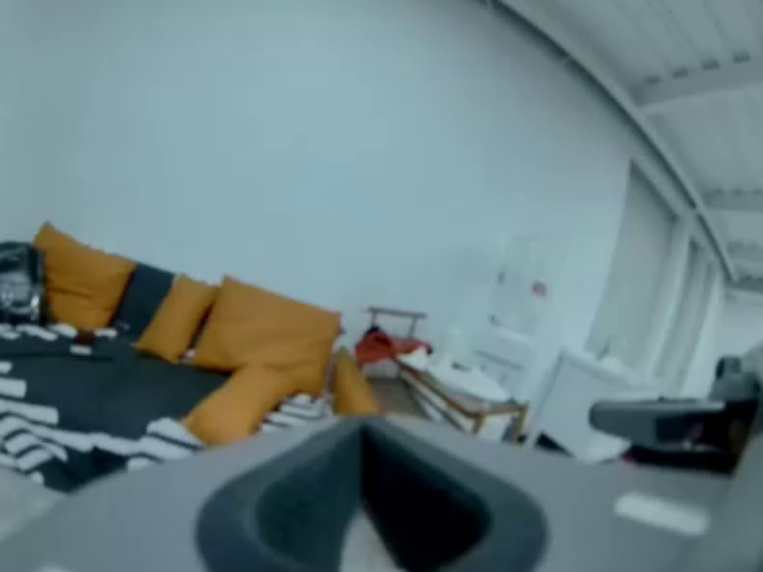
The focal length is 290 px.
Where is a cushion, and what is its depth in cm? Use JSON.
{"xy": [254, 325], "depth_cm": 108.4}
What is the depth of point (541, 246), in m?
1.177
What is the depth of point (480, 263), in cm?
148.4
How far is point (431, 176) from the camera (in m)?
1.370
